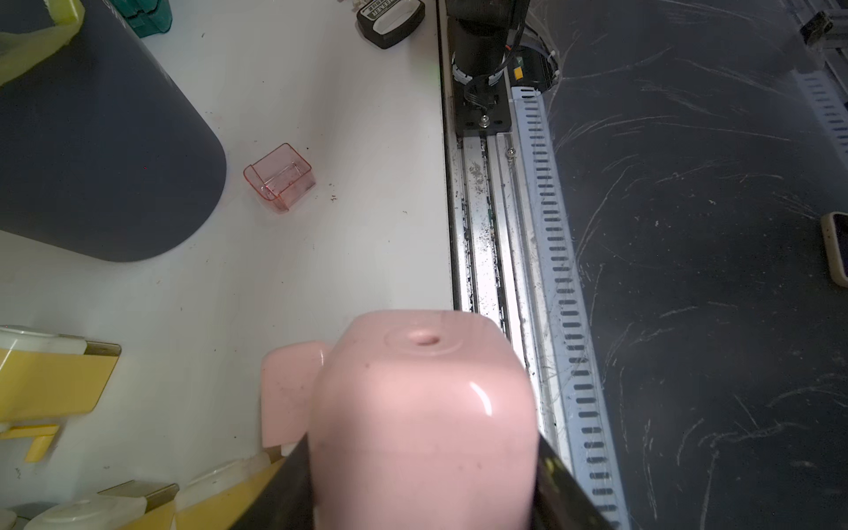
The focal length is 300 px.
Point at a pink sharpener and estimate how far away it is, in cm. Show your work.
Pixel: (269, 177)
Opposite edges: (259, 194), (304, 159)
Size in the image = √((304 - 259)² + (194 - 159)²) = 57 px
Actual size ≈ 6.7 cm
Depth = focal length · actual size / size in the image = 300 · 6.7 / 57 = 35.3 cm
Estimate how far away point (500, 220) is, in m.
0.339
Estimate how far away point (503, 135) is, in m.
0.376
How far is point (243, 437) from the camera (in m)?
0.273
